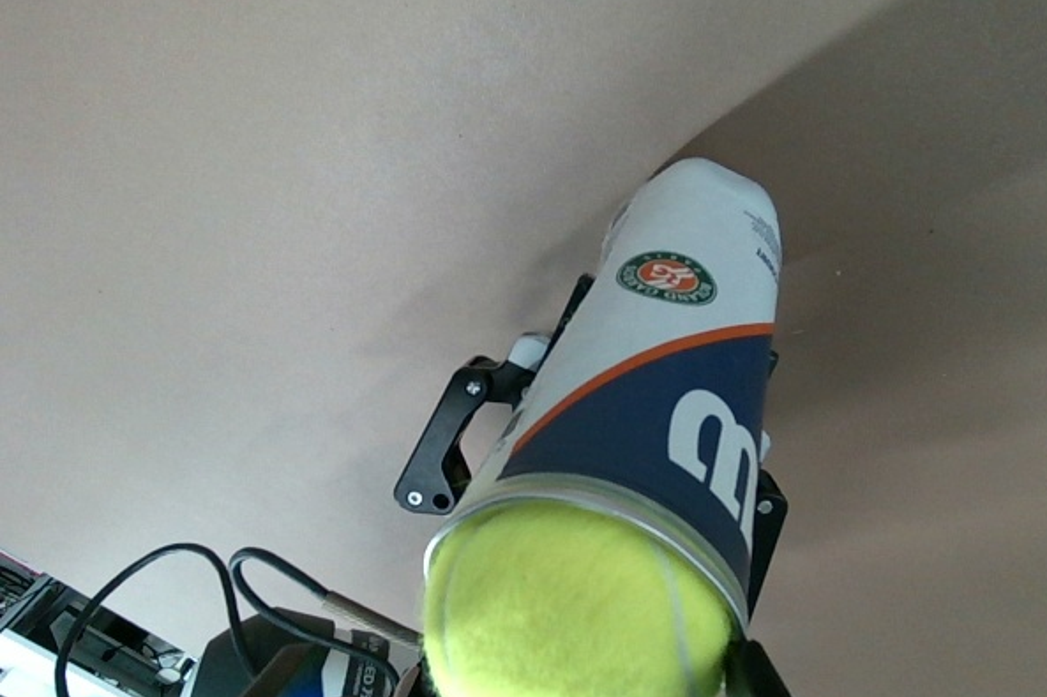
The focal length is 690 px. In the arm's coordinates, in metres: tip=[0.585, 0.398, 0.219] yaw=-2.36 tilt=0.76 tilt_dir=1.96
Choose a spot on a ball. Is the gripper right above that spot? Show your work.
Ball: pixel (574, 639)
Spot straight below the gripper: (702, 213)
Gap right in the image ≈ 0.015 m (measured in the arm's xy plane; from this camera angle, the point appears left of the landing spot)
Gap up in the image ≈ 0.034 m (measured in the arm's xy plane; from this camera angle, the point appears below the landing spot)
Image right, in the arm's axes = (cos(yaw), sin(yaw)) = (cos(-2.36), sin(-2.36)) = (-0.710, -0.704)
Image up, in the arm's axes = (-sin(yaw), cos(yaw)) = (0.704, -0.710)
Move = gap right × image right + gap up × image up = 0.015 × (-0.710, -0.704) + 0.034 × (0.704, -0.710) = (0.013, -0.035) m
Target = tip + move = (0.585, 0.398) + (0.013, -0.035) = (0.598, 0.363) m
Distance to move = √(0.013² + (-0.035)²) = 0.037 m
Lined up (within 0.02 m)? 0.037 ≥ 0.02, so no
